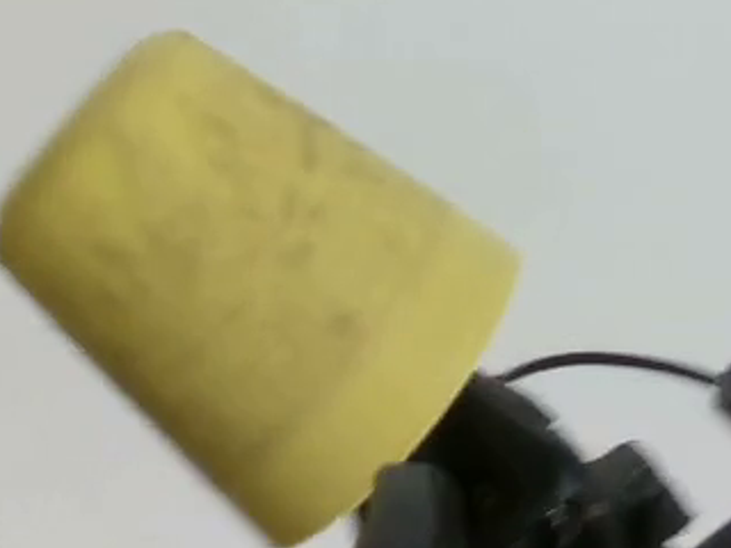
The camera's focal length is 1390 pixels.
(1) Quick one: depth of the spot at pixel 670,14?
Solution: 0.491 m.
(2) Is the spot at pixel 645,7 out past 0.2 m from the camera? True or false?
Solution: True.
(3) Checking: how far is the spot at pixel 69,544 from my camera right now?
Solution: 0.537 m.
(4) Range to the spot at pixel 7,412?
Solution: 0.524 m.
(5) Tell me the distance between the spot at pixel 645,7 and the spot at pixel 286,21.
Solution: 0.127 m.
